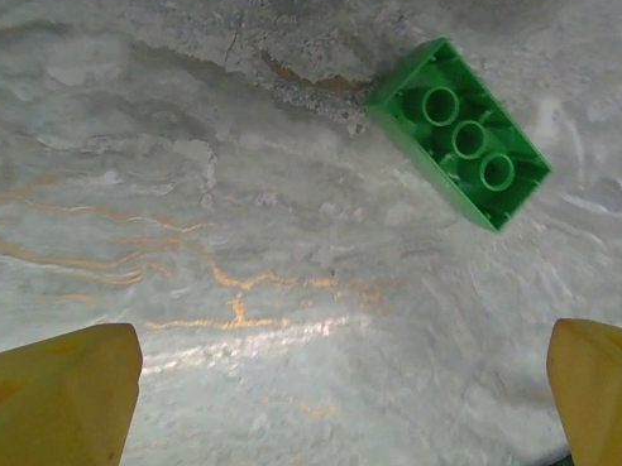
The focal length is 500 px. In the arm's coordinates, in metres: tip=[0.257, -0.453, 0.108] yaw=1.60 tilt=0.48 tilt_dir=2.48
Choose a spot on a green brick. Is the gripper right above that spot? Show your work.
Green brick: pixel (458, 131)
Going straight down, the gripper lands at: (265, 244)
Gap right in the picture ≈ 0.067 m
Gap up in the picture ≈ 0.039 m
Picture right, in the arm's axes = (cos(yaw), sin(yaw)) = (cos(1.60), sin(1.60)) = (-0.029, 1.000)
Picture up, in the arm's axes = (-sin(yaw), cos(yaw)) = (-1.000, -0.029)
Move = gap right × picture right + gap up × picture up = 0.067 × (-0.029, 1.000) + 0.039 × (-1.000, -0.029) = (-0.041, 0.066) m
Target = tip + move = (0.257, -0.453) + (-0.041, 0.066) = (0.216, -0.387) m
Distance to move = √((-0.041)² + 0.066²) = 0.078 m
Lined up (within 0.02 m)? 0.078 ≥ 0.02, so no
